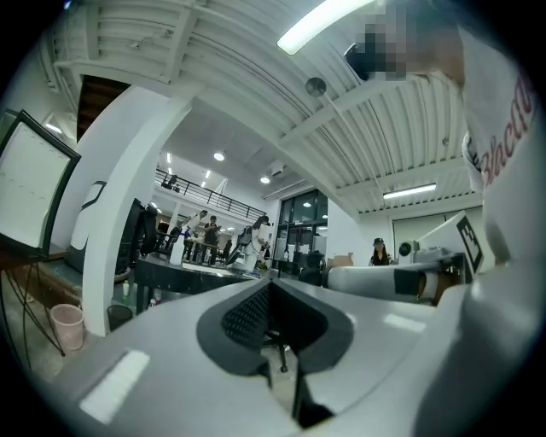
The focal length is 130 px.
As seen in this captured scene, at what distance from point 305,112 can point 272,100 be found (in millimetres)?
453

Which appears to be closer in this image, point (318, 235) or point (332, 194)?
point (332, 194)

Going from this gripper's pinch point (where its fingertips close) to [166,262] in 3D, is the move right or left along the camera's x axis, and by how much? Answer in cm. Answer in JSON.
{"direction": "left", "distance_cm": 71.8}

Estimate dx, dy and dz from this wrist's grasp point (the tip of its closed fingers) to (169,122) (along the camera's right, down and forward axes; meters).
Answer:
(-1.014, -0.985, 0.766)

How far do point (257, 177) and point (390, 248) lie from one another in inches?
282.66

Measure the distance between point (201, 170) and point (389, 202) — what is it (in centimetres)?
886.2

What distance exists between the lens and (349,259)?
3.83 metres

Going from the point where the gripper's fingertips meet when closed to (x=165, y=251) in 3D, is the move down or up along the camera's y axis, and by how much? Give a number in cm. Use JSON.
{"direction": "down", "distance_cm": 44.9}

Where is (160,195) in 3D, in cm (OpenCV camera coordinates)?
(-499.1, -99.1, 464.5)

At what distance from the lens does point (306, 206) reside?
6476mm

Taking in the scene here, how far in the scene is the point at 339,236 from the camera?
442.0cm

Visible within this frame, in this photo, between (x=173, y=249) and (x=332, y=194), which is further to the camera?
(x=332, y=194)

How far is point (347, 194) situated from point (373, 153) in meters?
1.16

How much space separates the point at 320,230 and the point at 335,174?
3.46m

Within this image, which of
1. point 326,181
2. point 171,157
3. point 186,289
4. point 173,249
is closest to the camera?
point 186,289

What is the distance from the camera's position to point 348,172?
2313 mm

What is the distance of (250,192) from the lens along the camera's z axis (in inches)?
309.65

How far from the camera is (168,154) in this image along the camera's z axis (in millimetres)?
5705

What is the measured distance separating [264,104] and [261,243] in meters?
2.19

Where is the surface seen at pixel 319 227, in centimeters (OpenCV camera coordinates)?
(208.8, 42.2, 556.2)

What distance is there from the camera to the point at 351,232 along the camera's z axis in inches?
161.24

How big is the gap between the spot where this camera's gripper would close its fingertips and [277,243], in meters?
7.33

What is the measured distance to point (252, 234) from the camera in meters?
2.24

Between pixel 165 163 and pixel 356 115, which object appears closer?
pixel 356 115

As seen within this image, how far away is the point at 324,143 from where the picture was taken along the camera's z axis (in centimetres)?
180.7

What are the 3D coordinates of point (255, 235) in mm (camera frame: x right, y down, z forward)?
(-308, 305, 2263)

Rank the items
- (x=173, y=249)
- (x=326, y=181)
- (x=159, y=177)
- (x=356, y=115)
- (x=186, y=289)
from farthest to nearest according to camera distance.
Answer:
(x=159, y=177)
(x=326, y=181)
(x=356, y=115)
(x=173, y=249)
(x=186, y=289)
